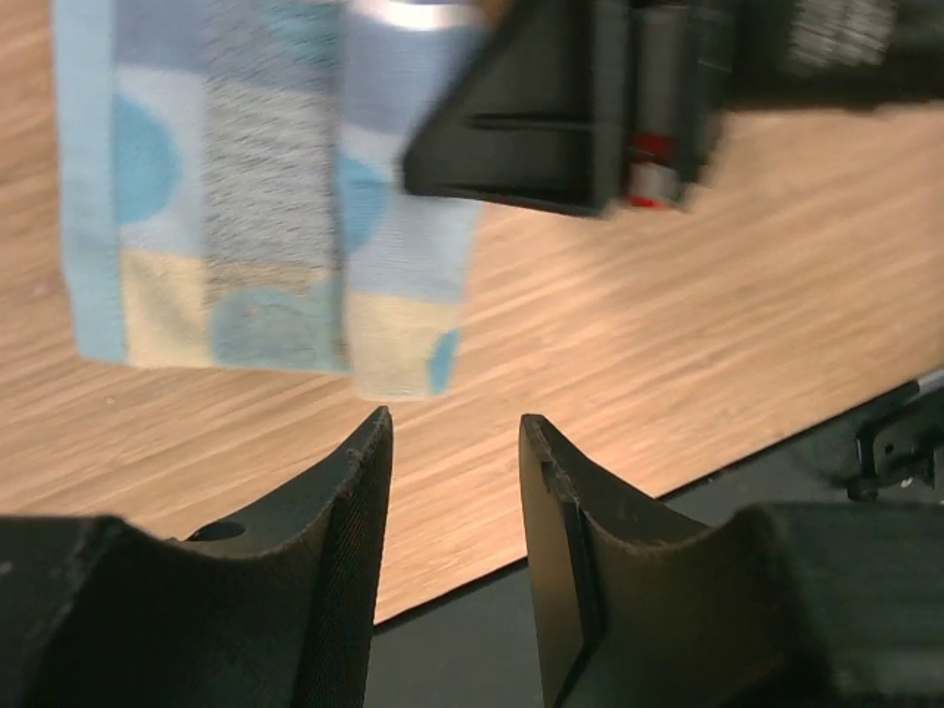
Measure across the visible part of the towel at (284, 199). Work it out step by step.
True span ≈ 12.4 cm
Edges: (61, 199), (429, 199)
Span in the image = 429 − 61 = 368 px
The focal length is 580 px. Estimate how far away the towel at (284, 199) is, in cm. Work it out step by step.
Distance from the camera = focal length × true span / span in the image = 580 × 12.4 / 368 = 19.5 cm
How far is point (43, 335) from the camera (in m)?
0.219
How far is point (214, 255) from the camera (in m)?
0.210
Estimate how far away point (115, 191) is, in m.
0.196
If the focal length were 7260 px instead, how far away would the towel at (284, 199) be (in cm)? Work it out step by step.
Distance from the camera = focal length × true span / span in the image = 7260 × 12.4 / 368 = 244.6 cm
